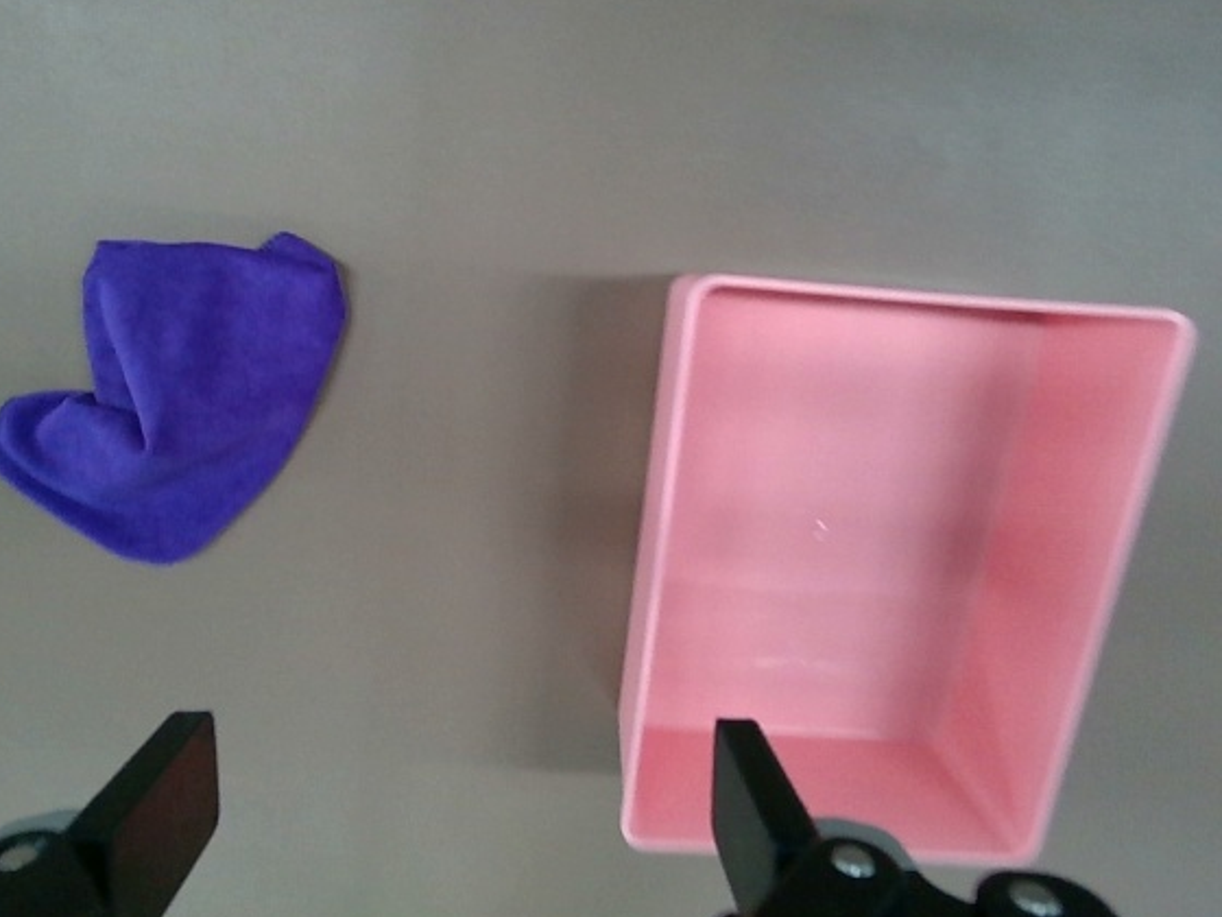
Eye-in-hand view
The real-world width of the cloth is close to 0.13 meters.
